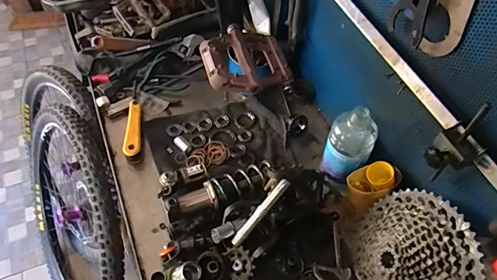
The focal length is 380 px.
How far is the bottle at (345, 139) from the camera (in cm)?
63.1
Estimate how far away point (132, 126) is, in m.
0.716
